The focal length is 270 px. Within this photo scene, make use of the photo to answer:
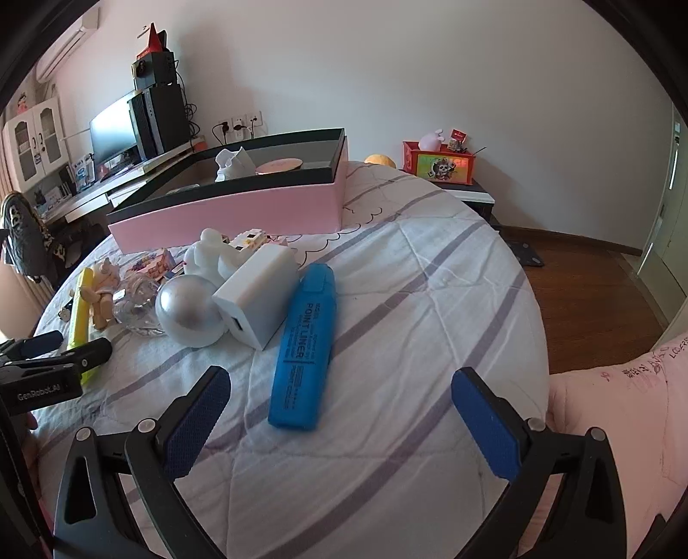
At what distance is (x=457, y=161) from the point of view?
3.365 ft

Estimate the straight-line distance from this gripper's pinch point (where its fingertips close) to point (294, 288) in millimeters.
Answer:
55

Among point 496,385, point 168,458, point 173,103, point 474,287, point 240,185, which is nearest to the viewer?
point 168,458

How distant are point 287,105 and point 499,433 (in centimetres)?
143.9

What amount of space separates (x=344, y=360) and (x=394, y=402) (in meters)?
0.033

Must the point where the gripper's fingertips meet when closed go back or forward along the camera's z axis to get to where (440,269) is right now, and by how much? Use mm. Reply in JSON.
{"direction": "forward", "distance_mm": 44}

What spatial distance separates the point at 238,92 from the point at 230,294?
4.711 ft

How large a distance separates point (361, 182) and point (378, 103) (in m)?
1.098

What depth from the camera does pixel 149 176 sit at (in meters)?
0.827

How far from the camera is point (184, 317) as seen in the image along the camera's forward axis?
0.405 feet

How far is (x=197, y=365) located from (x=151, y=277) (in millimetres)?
96

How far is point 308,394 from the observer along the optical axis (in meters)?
0.107

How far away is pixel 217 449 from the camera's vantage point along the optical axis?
0.096 meters

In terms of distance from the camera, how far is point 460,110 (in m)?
1.008

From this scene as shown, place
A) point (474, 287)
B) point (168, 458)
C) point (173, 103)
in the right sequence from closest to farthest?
point (168, 458), point (474, 287), point (173, 103)

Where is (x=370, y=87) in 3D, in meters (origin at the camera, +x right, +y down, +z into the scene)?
(0.154, -0.999, 0.986)

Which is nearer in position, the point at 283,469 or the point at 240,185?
the point at 283,469

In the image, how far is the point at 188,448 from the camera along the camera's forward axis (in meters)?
0.067

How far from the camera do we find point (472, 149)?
1.146 meters

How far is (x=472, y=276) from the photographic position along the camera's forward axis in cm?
16.5

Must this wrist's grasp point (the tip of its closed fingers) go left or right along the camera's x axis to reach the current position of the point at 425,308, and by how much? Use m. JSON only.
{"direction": "right", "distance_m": 0.049}

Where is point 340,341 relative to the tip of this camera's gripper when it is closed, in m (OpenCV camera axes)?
(0.000, -0.012, 0.008)

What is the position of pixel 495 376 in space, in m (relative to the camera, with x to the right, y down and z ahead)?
(0.078, 0.041, 0.111)

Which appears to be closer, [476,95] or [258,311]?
[258,311]

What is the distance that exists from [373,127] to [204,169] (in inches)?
41.27

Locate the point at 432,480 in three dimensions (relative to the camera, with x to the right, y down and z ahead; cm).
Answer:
(3.7, 7.3, 8.1)

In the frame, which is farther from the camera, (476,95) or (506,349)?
(476,95)
